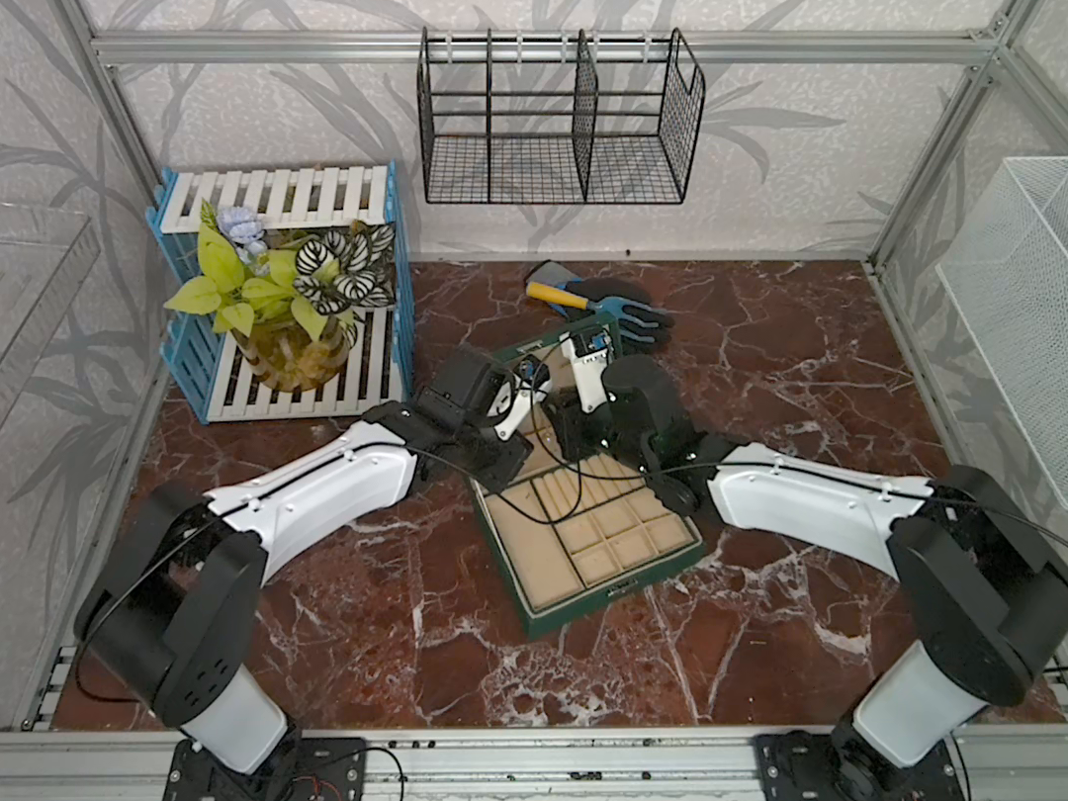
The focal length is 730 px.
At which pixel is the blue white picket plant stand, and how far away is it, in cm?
(209, 365), 105.8 cm
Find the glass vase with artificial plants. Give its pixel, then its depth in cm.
(290, 303), 85.1 cm
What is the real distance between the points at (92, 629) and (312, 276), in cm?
46.1
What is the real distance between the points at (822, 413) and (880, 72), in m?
0.488
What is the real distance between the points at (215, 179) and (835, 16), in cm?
83.9
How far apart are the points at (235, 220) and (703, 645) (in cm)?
74.3
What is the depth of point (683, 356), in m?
1.112
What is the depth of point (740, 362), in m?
1.100
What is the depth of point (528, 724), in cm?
78.8
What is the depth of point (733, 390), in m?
1.071
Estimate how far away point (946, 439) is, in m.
1.053
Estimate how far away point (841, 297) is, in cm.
118.8
